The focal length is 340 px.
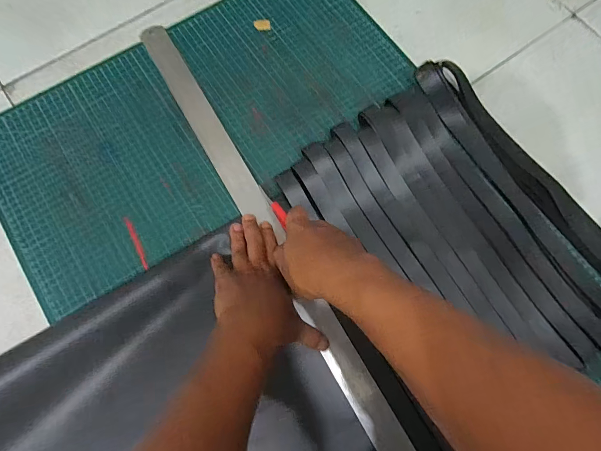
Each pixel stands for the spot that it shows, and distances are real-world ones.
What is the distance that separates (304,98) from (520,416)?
1.447 ft

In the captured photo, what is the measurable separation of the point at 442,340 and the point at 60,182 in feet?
1.649

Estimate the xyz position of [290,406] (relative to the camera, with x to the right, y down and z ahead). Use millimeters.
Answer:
(-12, 206, 389)

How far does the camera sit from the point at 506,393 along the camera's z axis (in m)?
0.190

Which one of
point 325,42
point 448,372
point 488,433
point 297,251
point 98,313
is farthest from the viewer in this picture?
point 325,42

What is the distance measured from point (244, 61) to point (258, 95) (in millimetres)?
63

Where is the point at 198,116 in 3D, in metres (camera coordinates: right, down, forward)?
(-0.142, -0.153, 0.477)

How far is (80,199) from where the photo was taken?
0.460m

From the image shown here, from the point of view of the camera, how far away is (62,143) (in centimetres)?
47.4

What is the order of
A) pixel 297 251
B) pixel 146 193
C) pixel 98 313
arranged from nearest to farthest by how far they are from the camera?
1. pixel 297 251
2. pixel 98 313
3. pixel 146 193

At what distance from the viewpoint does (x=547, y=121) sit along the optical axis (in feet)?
1.637

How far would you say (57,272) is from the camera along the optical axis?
429 mm

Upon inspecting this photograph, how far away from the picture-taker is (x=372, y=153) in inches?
17.94

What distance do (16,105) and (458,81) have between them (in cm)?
63.0

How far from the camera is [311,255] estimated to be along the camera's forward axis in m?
0.302

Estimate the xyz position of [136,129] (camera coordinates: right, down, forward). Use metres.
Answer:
(-0.233, -0.137, 0.484)

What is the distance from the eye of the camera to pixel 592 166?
1.567 ft

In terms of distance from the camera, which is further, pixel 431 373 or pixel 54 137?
pixel 54 137

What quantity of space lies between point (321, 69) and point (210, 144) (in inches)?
7.95

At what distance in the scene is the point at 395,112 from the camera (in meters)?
0.460

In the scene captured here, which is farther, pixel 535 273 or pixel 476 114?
pixel 476 114

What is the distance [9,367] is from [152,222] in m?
0.216
